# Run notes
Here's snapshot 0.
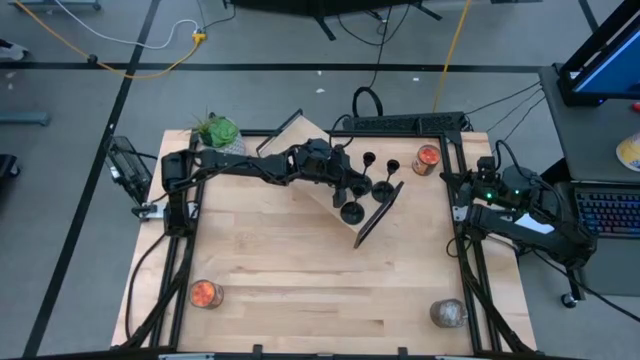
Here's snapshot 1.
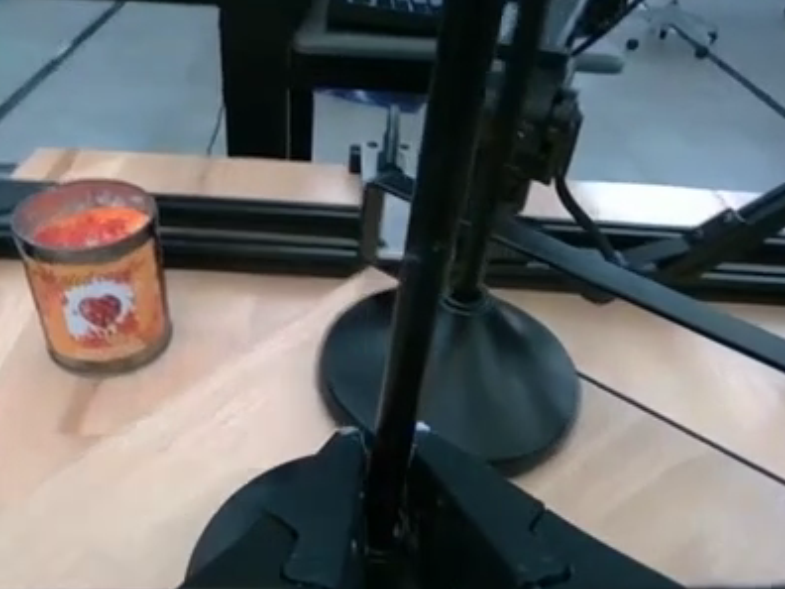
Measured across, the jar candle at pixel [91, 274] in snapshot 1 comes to 7 centimeters.
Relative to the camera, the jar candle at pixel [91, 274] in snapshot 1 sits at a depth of 33 centimeters.
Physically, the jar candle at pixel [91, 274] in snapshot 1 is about 11 centimeters in length.
